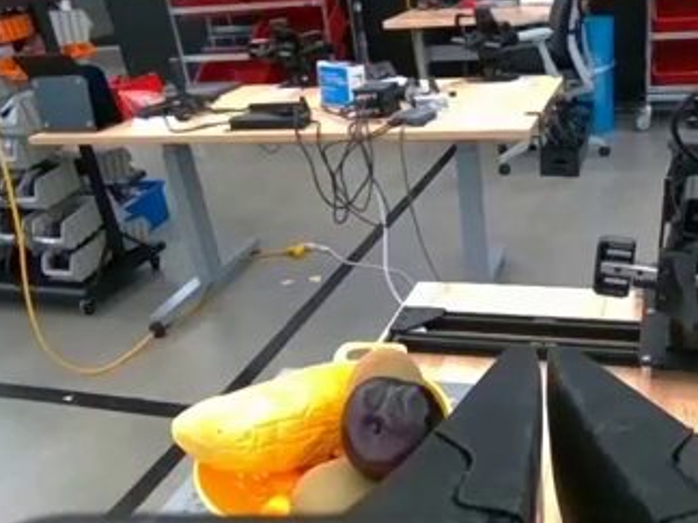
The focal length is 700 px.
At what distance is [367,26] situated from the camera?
17.036 ft

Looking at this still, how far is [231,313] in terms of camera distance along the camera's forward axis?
2916mm

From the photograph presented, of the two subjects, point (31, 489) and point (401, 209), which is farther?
point (401, 209)

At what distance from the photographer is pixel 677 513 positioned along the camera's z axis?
5.5 centimetres

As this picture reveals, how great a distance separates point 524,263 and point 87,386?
169.4 cm

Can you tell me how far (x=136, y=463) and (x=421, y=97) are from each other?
1.422 metres

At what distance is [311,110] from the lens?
2.446 metres

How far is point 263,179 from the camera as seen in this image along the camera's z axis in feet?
14.146

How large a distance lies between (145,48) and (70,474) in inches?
168.97

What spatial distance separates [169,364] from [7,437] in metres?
0.518

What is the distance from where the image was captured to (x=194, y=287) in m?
3.065

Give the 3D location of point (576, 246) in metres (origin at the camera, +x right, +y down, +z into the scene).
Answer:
(0.989, -0.067, 2.929)

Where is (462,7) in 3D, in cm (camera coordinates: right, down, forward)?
(76.8, -172.5, 466.6)

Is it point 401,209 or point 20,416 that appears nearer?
point 20,416

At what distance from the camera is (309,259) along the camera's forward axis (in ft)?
10.724

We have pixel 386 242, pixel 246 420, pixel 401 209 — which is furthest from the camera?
pixel 401 209

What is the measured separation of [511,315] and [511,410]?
0.840 m

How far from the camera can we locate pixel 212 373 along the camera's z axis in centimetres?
254.2

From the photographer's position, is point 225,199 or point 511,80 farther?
point 225,199

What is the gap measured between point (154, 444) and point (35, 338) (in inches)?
39.51

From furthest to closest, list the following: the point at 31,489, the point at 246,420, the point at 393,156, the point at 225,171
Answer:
the point at 225,171 > the point at 393,156 > the point at 31,489 > the point at 246,420

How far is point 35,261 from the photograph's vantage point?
3.108 m

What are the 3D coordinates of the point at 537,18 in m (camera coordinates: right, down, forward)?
(0.996, -1.295, 3.582)
